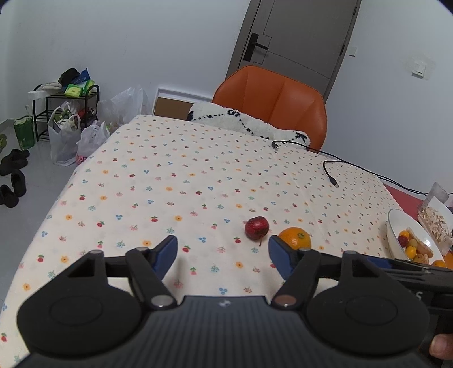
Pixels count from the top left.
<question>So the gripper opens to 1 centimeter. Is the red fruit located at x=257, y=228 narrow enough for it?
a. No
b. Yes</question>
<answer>a.</answer>
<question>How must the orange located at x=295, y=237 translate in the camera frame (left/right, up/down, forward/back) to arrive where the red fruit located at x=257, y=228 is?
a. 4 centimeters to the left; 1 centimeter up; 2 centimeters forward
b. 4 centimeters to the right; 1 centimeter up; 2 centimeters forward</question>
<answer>a.</answer>
